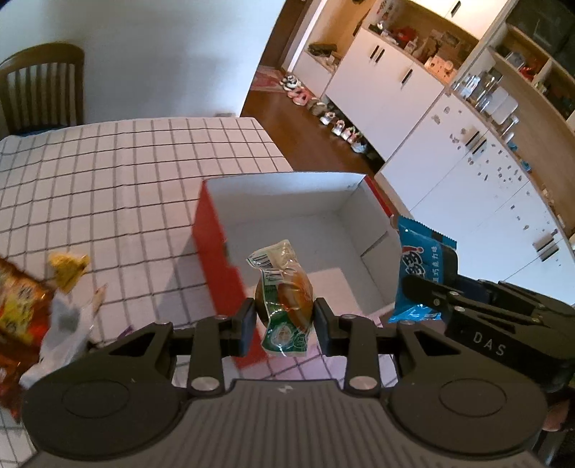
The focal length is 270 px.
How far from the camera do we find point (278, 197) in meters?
0.388

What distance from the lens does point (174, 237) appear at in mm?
358

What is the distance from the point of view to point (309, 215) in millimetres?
471

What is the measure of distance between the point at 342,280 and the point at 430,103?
1726mm

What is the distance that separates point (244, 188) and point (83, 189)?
0.873ft

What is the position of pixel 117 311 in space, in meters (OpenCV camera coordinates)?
(-0.202, 0.087, 0.272)

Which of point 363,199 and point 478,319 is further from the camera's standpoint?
point 363,199

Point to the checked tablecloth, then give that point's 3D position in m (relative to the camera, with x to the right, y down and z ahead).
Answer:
(108, 187), at (-0.277, -0.082, 0.352)

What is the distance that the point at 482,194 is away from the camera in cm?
134.5

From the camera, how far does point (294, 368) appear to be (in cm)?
32.2

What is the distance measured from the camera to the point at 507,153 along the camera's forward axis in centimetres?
113.7

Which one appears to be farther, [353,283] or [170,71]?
[170,71]

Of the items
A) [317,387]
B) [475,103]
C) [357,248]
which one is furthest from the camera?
[475,103]

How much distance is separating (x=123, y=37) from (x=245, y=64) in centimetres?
57.2

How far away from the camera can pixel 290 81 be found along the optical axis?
2405mm

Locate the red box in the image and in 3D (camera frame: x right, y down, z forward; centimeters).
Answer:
(212, 238), at (-8.0, -0.2, 29.3)

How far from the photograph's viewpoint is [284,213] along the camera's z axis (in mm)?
432

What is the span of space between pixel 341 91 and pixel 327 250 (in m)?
2.200

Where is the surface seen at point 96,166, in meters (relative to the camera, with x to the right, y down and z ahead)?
(-0.316, -0.123, 0.361)
